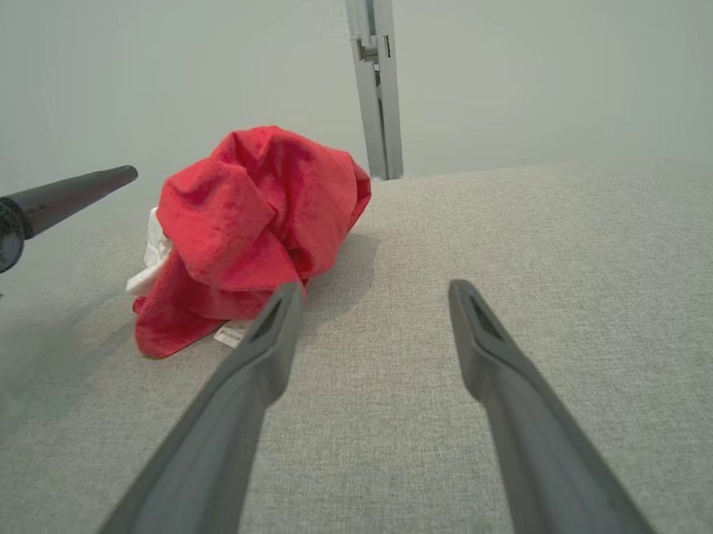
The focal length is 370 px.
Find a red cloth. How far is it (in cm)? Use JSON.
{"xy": [263, 205], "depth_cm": 19.3}
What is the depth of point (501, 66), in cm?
65.2
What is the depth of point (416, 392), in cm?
20.1
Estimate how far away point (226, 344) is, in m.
0.245
